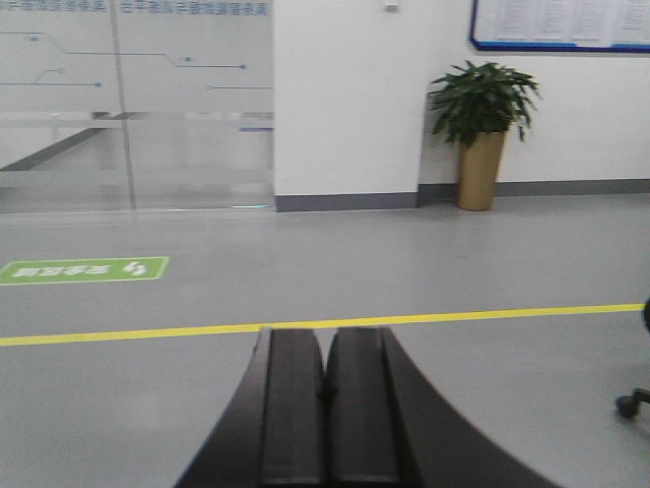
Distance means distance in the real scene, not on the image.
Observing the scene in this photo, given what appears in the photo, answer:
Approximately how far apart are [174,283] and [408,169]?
1.71 m

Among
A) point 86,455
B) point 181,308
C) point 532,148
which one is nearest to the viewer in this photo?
point 86,455

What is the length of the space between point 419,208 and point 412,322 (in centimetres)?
149.3

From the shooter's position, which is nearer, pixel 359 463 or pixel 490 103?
pixel 359 463

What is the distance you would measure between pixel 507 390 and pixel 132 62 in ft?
8.45

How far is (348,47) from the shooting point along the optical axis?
9.779 ft

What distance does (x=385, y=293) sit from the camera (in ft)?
7.12

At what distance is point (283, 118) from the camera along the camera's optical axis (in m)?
3.06

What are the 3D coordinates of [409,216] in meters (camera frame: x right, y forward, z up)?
(0.544, 3.187, 0.081)

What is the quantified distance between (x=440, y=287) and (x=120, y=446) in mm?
1425

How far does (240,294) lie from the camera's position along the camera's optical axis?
7.056ft

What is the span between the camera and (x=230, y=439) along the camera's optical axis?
0.10m

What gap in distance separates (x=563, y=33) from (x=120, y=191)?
302.1 centimetres

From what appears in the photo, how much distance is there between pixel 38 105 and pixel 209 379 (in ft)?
7.15

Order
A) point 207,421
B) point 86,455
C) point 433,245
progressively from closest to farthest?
point 86,455, point 207,421, point 433,245

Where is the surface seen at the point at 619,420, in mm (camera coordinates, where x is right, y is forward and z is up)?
(848, 1457, -551)

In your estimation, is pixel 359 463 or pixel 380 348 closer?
pixel 359 463

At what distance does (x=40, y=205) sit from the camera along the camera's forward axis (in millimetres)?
3086

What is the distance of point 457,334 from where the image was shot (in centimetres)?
187.3

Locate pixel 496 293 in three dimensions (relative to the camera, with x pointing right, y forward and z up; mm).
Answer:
(748, 2195, -280)

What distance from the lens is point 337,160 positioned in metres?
3.19

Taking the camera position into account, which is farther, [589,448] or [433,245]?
[433,245]

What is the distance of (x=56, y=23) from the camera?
2787mm
